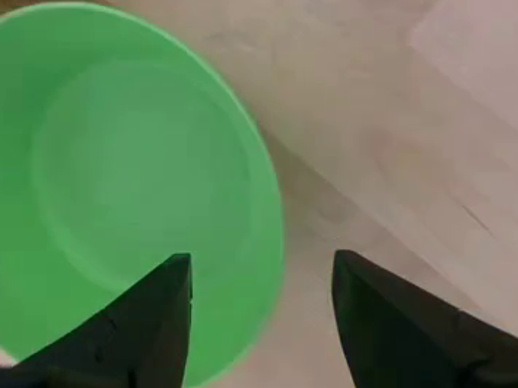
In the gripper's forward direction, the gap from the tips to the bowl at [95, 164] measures 2.8 inches.
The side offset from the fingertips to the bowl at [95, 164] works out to 2.1 inches left.
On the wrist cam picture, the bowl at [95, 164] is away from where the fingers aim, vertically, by 0.2 inches up.
